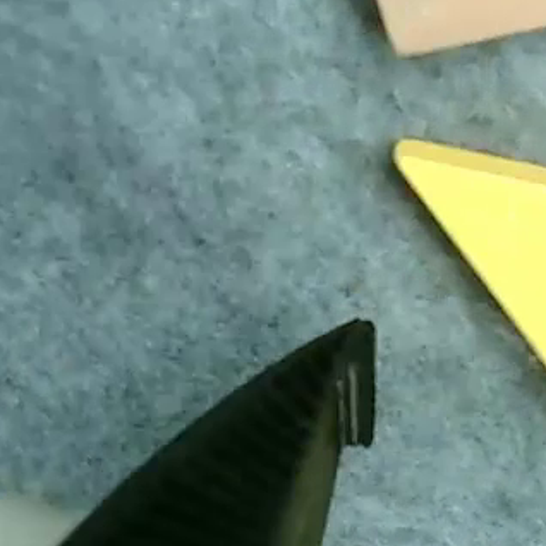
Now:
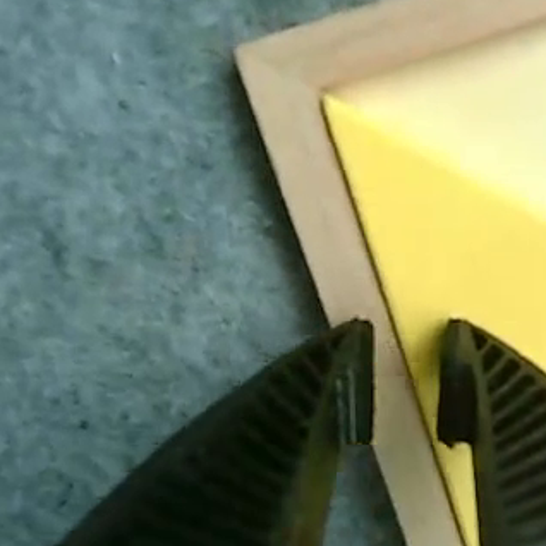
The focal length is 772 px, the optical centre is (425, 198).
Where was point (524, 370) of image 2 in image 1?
on the gripper
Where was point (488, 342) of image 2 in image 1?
on the gripper
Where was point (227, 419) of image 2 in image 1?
on the gripper
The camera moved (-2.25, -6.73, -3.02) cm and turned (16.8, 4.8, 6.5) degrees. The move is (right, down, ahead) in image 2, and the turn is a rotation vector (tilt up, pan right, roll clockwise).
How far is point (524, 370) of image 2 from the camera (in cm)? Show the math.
Match in image 1: it moves with the camera, so can't triangulate
Estimated depth: about 10.8 cm
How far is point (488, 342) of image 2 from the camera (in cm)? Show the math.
Match in image 1: it moves with the camera, so can't triangulate
Estimated depth: about 11.4 cm
